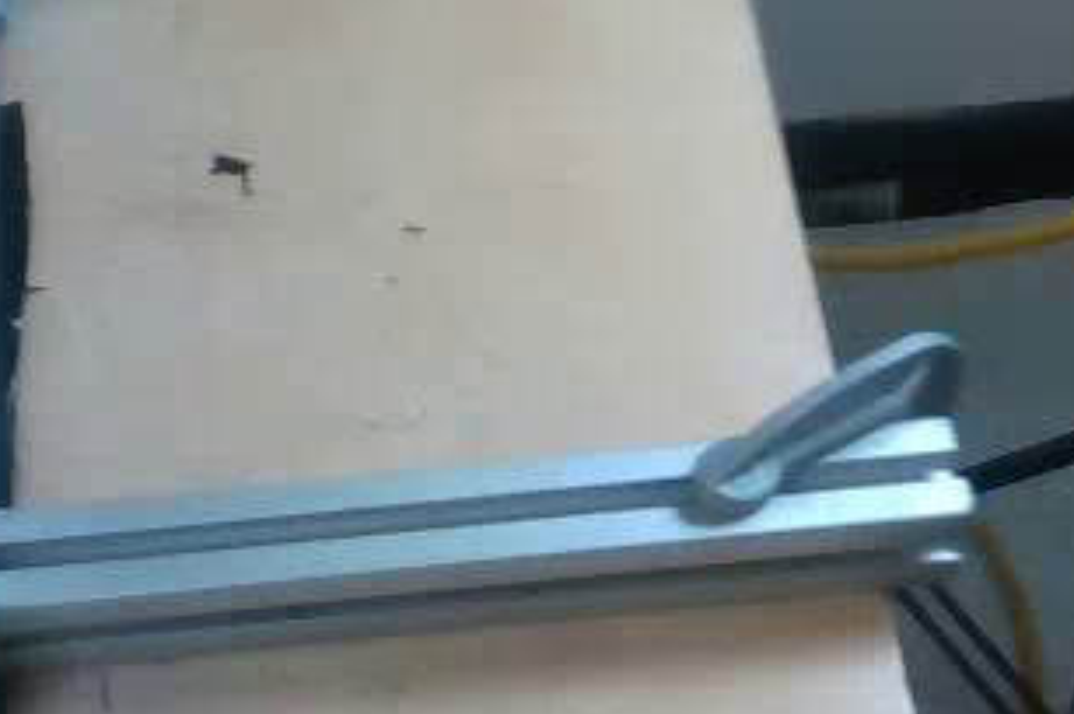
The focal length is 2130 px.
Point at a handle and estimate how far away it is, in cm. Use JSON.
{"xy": [904, 383], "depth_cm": 51.2}
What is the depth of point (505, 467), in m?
0.52
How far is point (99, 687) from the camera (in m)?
0.53
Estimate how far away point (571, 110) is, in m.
0.63
